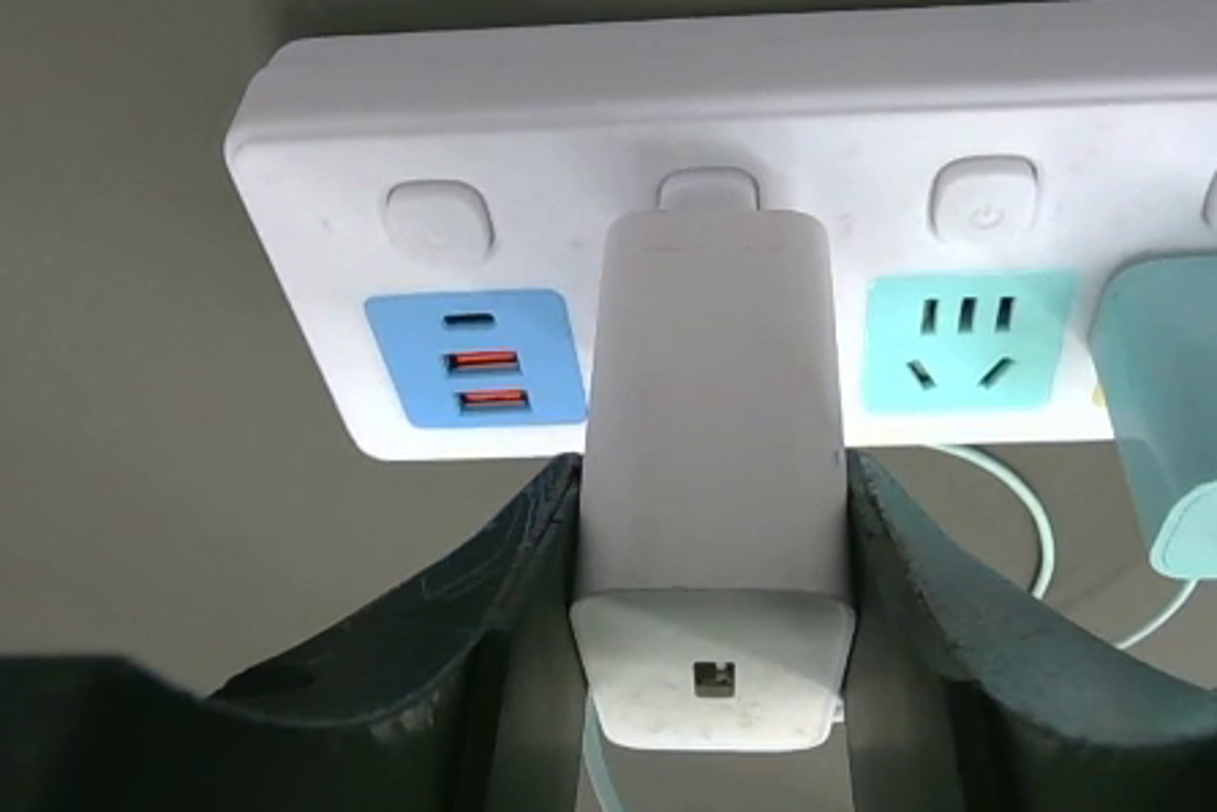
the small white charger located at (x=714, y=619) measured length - 2.8 in
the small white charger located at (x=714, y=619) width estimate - 1.2 in
